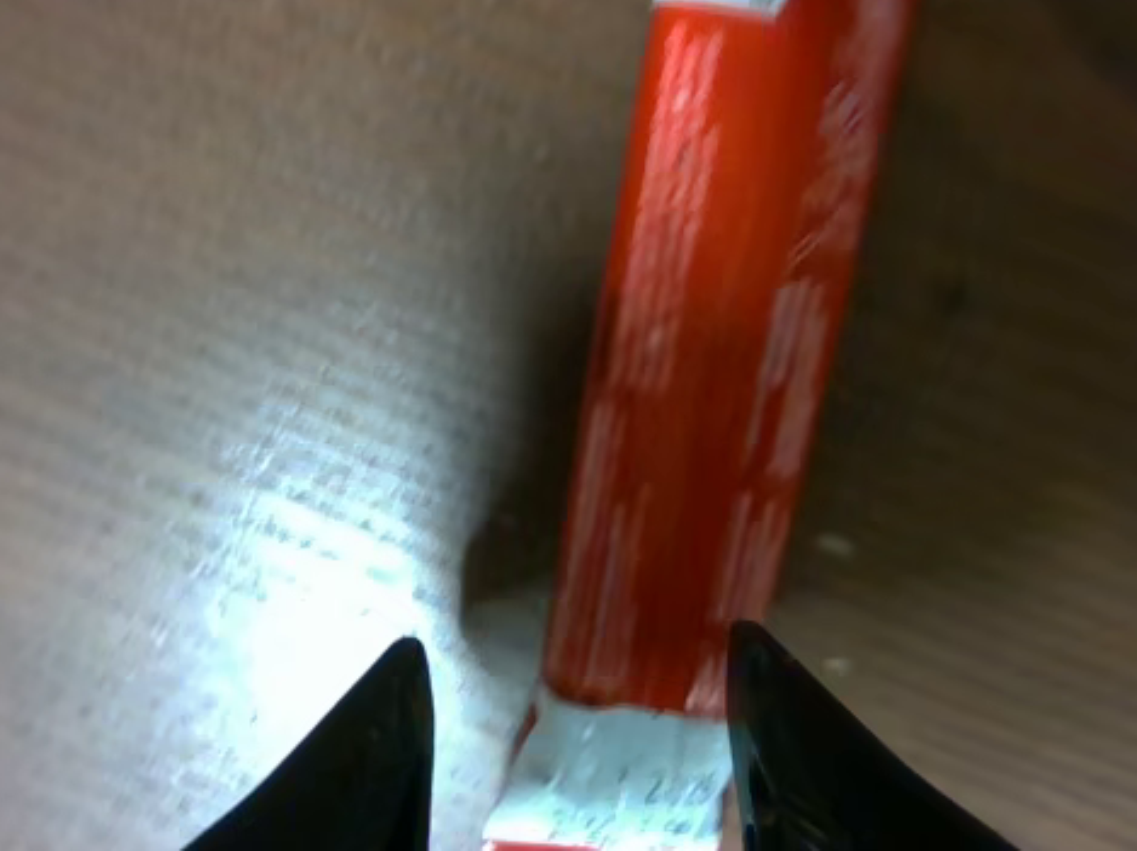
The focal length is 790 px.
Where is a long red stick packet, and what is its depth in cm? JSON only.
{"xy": [774, 49], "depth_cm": 8.4}
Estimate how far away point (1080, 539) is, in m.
0.11
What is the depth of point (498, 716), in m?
0.11
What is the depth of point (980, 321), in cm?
10.1
